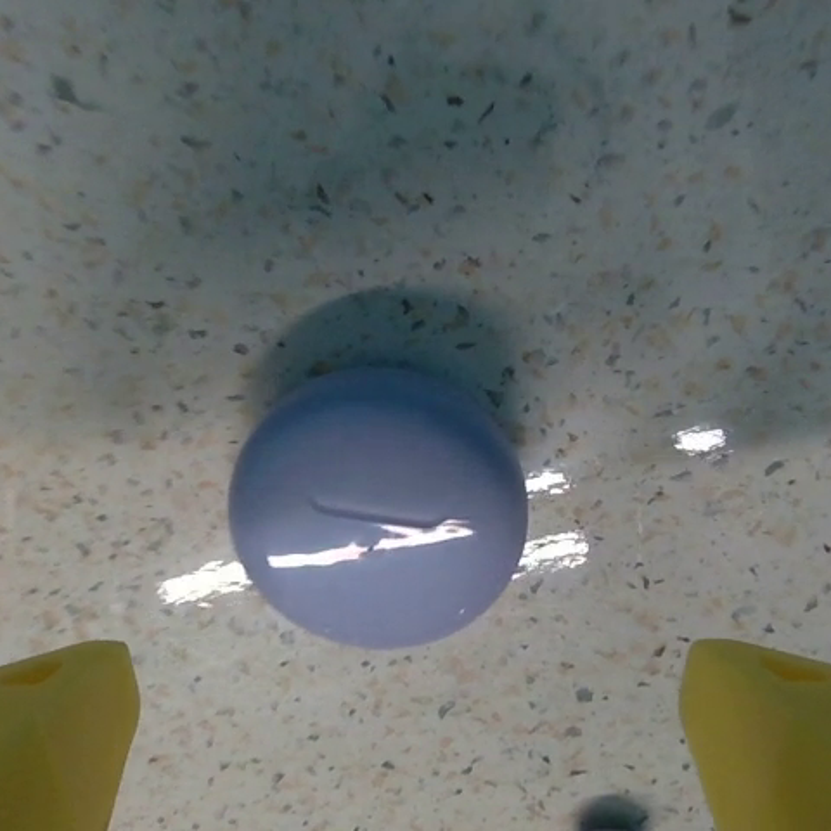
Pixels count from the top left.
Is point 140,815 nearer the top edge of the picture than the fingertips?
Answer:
No.
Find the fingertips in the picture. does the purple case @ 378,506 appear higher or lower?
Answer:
Higher.
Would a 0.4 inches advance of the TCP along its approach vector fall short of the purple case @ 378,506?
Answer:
Yes.
